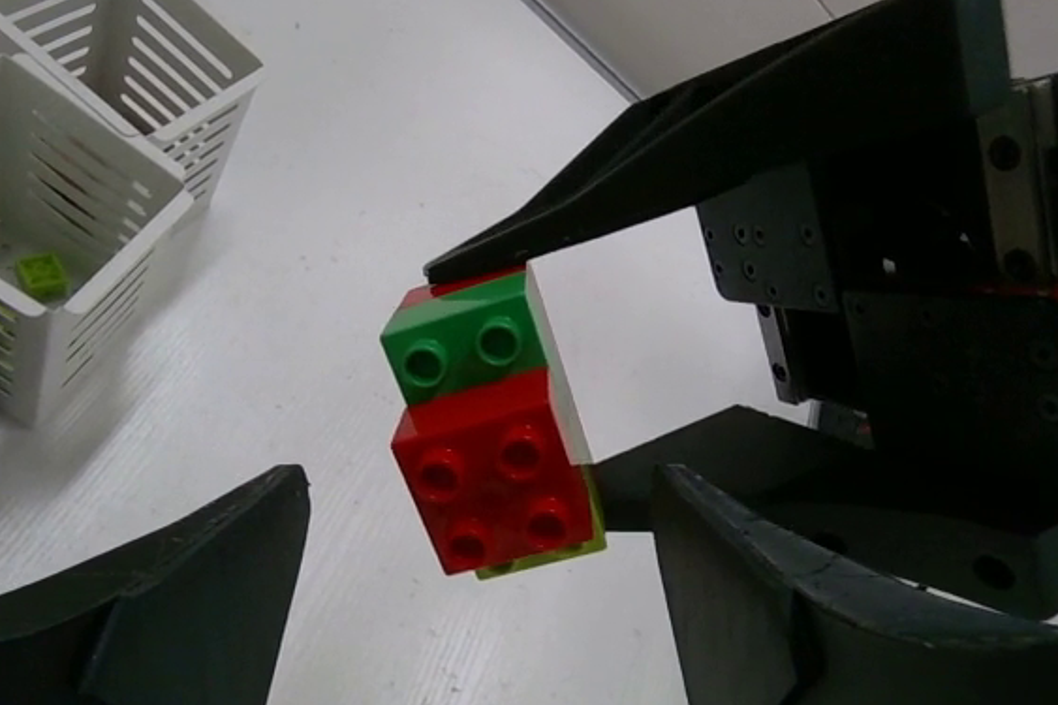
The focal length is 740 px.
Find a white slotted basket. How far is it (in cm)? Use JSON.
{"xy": [12, 172], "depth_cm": 30.7}
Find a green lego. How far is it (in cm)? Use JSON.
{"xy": [40, 271], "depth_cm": 33.0}
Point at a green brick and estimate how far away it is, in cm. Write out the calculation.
Pixel: (470, 337)
Opposite edges: (389, 361), (535, 318)
Apparent size = √((535 - 389)² + (361 - 318)²) = 152 px
True size ≈ 3.1 cm
Distance = focal length × true size / apparent size = 740 × 3.1 / 152 = 15.1 cm
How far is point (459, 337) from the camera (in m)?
0.149
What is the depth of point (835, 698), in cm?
6.9
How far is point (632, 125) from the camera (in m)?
0.191
